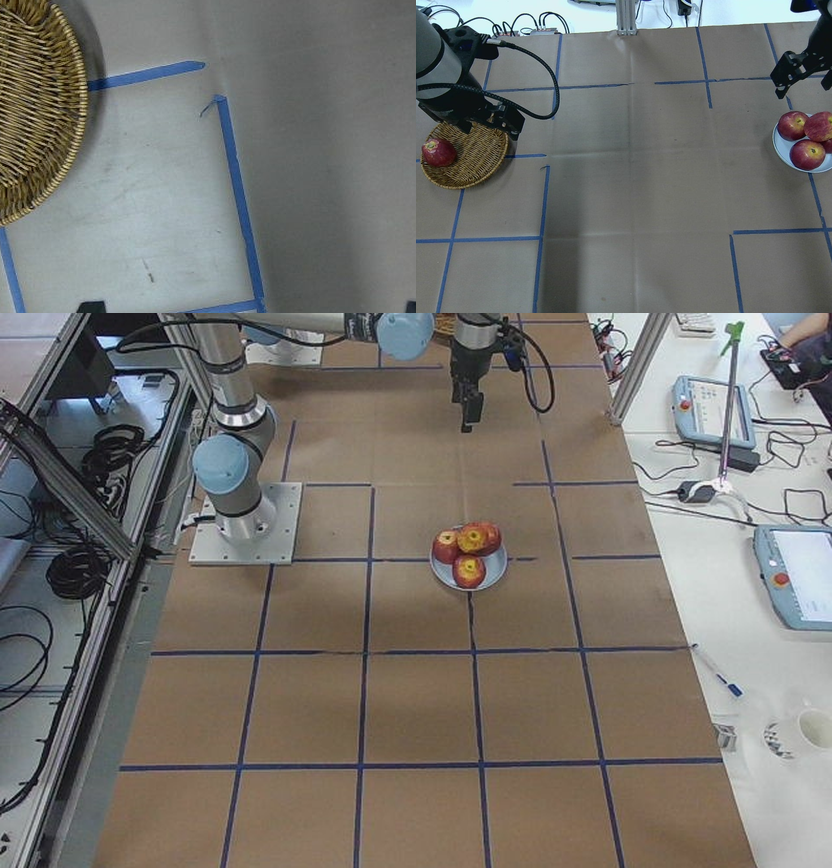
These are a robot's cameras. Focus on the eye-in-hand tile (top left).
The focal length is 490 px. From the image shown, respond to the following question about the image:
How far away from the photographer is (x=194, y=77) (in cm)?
45.2

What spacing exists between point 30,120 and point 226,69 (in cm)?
19.0

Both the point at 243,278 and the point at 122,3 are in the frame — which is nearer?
the point at 122,3

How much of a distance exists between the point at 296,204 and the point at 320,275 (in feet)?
0.247

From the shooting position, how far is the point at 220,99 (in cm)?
45.5

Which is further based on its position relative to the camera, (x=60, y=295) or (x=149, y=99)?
(x=60, y=295)

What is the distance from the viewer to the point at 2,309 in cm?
49.6

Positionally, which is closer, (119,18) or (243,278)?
(119,18)

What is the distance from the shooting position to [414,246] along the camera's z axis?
0.469 m

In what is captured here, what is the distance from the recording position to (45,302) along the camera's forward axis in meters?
0.493

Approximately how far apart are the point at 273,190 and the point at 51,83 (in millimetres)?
230

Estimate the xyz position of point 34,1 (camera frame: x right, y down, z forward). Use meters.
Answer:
(-0.149, -0.133, 0.423)

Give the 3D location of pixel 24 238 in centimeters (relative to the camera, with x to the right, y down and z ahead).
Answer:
(-18.1, 8.1, 48.3)

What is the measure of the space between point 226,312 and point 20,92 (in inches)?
11.41

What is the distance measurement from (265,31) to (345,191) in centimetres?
16.7

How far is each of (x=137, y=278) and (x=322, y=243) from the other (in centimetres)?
18.4

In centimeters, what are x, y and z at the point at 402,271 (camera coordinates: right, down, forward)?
(18.8, 11.1, 47.3)

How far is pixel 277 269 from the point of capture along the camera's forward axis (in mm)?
478

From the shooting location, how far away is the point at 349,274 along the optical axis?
476 millimetres

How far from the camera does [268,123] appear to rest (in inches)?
17.96

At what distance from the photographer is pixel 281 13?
0.440 meters
